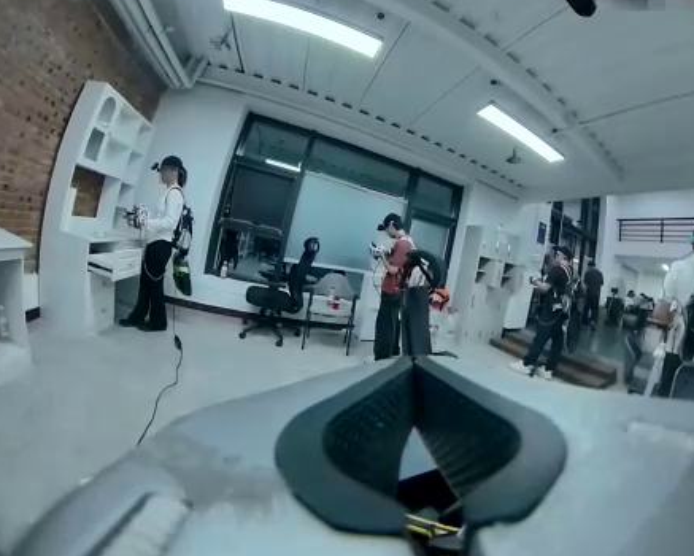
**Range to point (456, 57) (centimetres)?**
128.9 cm

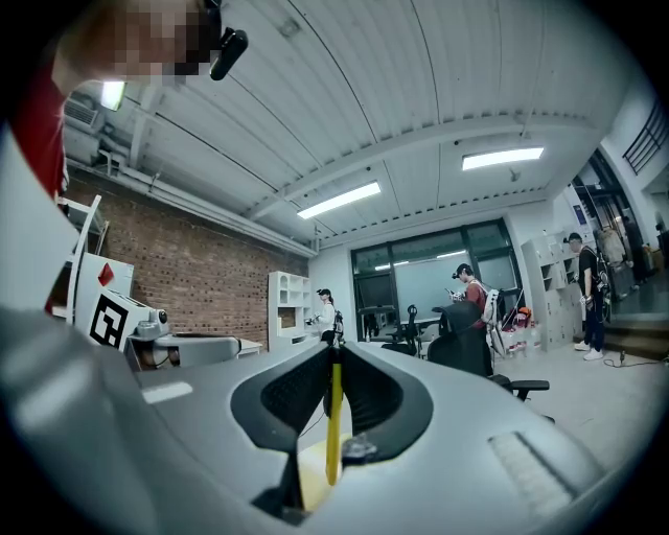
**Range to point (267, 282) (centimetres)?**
277.0 cm

